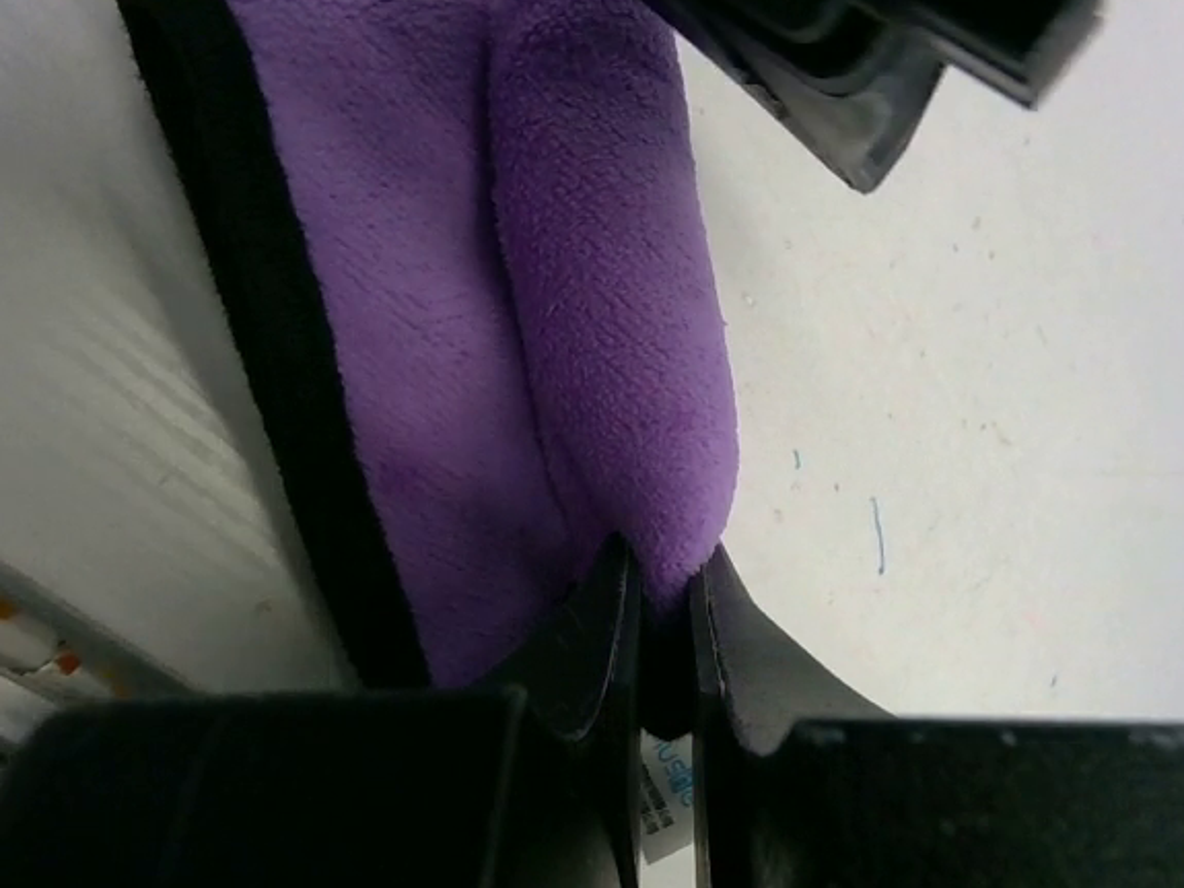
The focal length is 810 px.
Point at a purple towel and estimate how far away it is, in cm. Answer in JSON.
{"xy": [437, 169], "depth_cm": 14.8}
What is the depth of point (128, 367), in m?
0.125
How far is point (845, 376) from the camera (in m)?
0.245
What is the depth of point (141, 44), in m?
0.126
